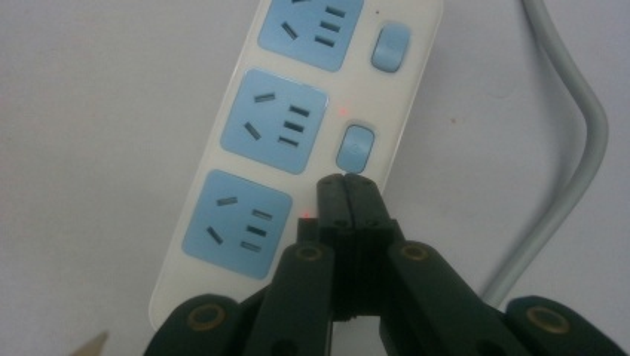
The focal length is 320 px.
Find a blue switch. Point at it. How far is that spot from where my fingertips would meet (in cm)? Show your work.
Where the fingertips would meet: pixel (340, 196), depth ≈ 11.2 cm
Blue switch: pixel (354, 146), depth ≈ 12.4 cm
Forward = object depth - fingertip depth = 12.4 - 11.2 = 1.2 cm
Right of the fingertips ≈ 0.6 cm
Down from the fingertips ≈ -1.9 cm
Straight-line distance = √(forward² + right² + down²) = √(1.2² + 0.6² + (-1.9)²) = 2.3 cm
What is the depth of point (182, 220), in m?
0.12
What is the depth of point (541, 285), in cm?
15.4
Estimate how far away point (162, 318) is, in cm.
12.0
